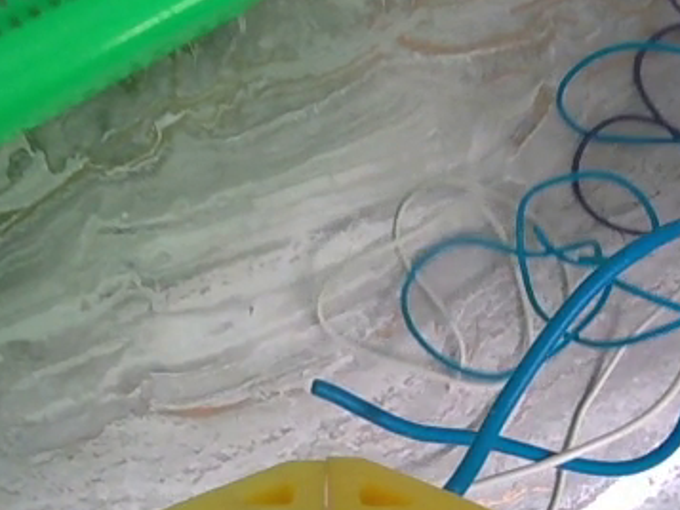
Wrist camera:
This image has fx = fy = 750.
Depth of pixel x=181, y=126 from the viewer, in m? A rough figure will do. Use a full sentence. The depth of pixel x=181, y=126 is 0.22 m.
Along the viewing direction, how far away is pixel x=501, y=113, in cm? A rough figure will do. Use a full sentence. Pixel x=501, y=113 sits 24 cm from the camera.
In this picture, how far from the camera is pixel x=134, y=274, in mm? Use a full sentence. From the viewpoint of this photo, pixel x=134, y=274 is 216 mm away.
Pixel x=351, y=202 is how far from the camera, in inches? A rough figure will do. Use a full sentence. In camera coordinates, pixel x=351, y=202 has a depth of 9 in.
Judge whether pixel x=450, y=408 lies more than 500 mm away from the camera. no
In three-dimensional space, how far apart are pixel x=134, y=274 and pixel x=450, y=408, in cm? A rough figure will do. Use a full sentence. The distance from pixel x=134, y=274 to pixel x=450, y=408 is 10 cm.
